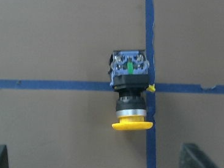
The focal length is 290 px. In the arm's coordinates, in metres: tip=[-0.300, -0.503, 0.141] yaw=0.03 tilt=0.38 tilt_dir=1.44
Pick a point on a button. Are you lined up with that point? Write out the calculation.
Button: pixel (131, 89)
Going straight down, the gripper lands at: (78, 146)
Offset right in the picture ≈ 0.051 m
Offset up in the picture ≈ 0.055 m
Picture right, in the arm's axes = (cos(yaw), sin(yaw)) = (cos(0.03), sin(0.03)) = (1.000, 0.030)
Picture up, in the arm's axes = (-sin(yaw), cos(yaw)) = (-0.030, 1.000)
Move = offset right × picture right + offset up × picture up = 0.051 × (1.000, 0.030) + 0.055 × (-0.030, 1.000) = (0.049, 0.057) m
Target = tip + move = (-0.300, -0.503) + (0.049, 0.057) = (-0.251, -0.446) m
Length of the move = √(0.049² + 0.057²) = 0.075 m
Lined up (within 0.02 m)? 0.075 ≥ 0.02, so no
